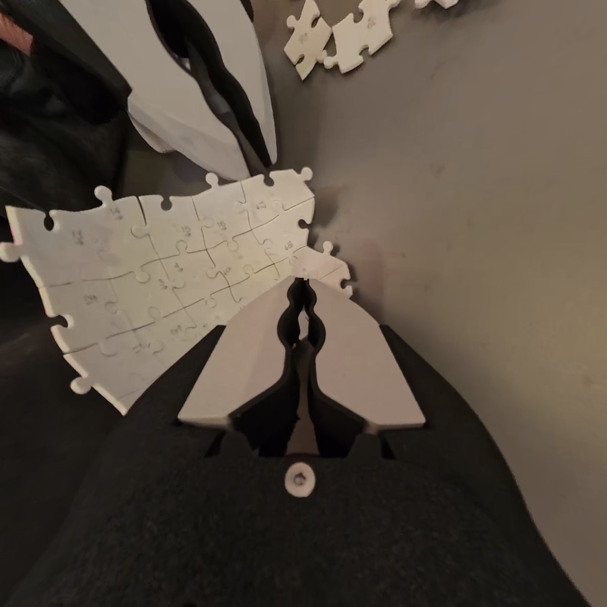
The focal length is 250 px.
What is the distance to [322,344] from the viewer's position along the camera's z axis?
8.7 cm

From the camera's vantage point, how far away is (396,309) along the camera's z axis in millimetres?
125

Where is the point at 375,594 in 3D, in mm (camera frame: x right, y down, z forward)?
(10, 42, 37)

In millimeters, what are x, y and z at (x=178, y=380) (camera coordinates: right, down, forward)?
(-36, 22, 73)

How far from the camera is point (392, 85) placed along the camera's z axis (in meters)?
0.125

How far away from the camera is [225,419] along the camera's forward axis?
0.208 feet

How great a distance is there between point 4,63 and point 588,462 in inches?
14.30

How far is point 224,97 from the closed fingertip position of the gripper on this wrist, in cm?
10.0

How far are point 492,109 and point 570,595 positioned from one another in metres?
0.148

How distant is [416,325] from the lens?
4.77 inches

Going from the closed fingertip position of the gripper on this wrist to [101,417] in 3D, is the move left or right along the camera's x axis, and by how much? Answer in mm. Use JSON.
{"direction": "left", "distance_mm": 165}

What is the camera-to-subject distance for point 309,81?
0.147 m

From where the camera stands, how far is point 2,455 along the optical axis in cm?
16.6

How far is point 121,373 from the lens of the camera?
0.337 feet

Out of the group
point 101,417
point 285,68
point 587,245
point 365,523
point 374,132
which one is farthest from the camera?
point 101,417

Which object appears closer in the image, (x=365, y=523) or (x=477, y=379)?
(x=365, y=523)

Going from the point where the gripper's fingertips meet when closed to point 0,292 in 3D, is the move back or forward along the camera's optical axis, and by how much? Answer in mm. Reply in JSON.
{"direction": "forward", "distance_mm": 73}

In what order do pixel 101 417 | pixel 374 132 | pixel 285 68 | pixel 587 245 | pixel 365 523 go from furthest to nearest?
pixel 101 417 > pixel 285 68 > pixel 374 132 > pixel 587 245 > pixel 365 523

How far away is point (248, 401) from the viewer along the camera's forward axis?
0.067 metres

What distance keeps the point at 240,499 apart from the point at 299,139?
16.8 cm

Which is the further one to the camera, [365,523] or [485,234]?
[485,234]

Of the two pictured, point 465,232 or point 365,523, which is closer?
point 365,523

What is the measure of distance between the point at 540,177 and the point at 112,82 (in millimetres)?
164

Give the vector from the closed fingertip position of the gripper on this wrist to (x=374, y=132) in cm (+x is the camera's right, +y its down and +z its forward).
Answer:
(3.7, -7.7, -1.3)

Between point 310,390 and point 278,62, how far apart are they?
19.2 centimetres

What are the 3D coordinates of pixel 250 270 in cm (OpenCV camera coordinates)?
(-3.1, -1.9, 14.8)

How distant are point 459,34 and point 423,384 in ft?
0.491
